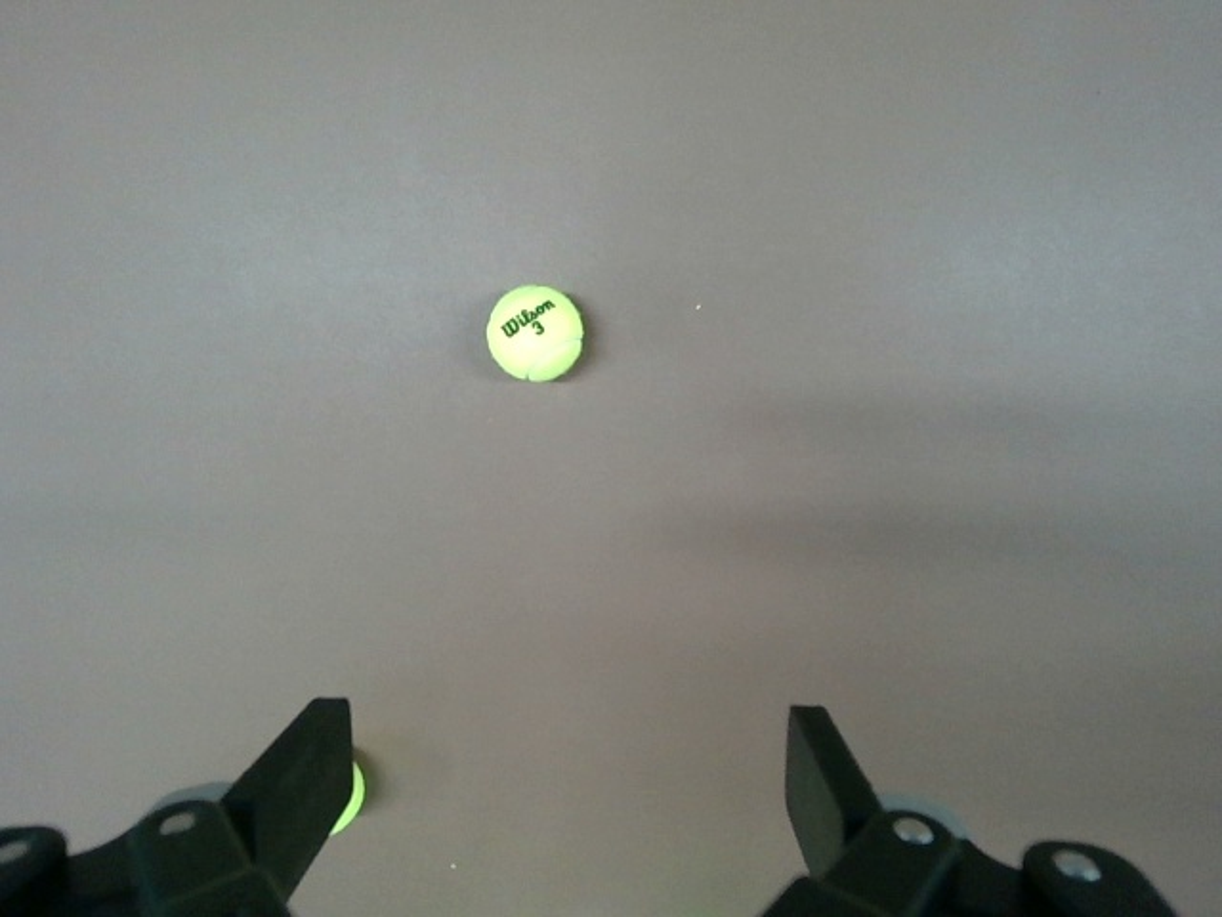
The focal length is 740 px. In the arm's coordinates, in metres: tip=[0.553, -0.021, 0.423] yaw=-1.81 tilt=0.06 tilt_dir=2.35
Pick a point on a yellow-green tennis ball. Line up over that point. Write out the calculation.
Yellow-green tennis ball: at (537, 333)
Going straight down, the gripper lands at: (621, 469)
Error right in the picture ~ -0.053 m
Error up in the picture ~ 0.105 m
Picture right, in the arm's axes = (cos(yaw), sin(yaw)) = (cos(-1.81), sin(-1.81)) = (-0.237, -0.972)
Picture up, in the arm's axes = (-sin(yaw), cos(yaw)) = (0.972, -0.237)
Move = error right * picture right + error up * picture up = -0.053 * (-0.237, -0.972) + 0.105 * (0.972, -0.237) = (0.115, 0.027) m
New position = tip + move = (0.553, -0.021) + (0.115, 0.027) = (0.668, 0.006) m
Length of the move = sqrt(0.115**2 + 0.027**2) = 0.118 m
Already lined up (within 0.02 m)? 0.118 >= 0.02, so no
